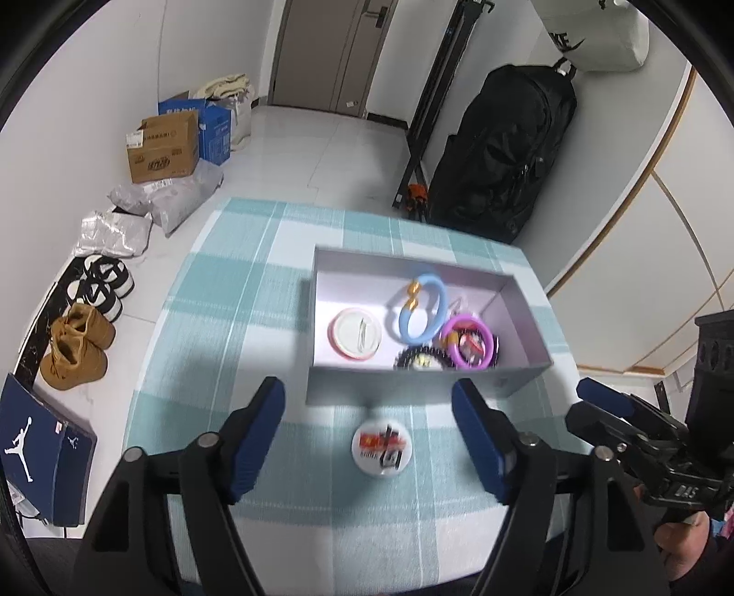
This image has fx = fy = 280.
Query: What's the camera depth reading for pixel [436, 383]?
Result: Its depth is about 6.8 inches.
Query: Could you estimate how far pixel [355, 550] is from the camera?
Result: I'd estimate 5.2 inches.
Query: Is pixel [571, 330] nearer than 40 inches to the camera or not?
Result: yes
Query: Okay, how far behind pixel [175, 320] does pixel [308, 156] sit?
Result: Looks like 44.7 inches.
Query: the depth at pixel [247, 287]?
Result: Maybe 9.3 inches.
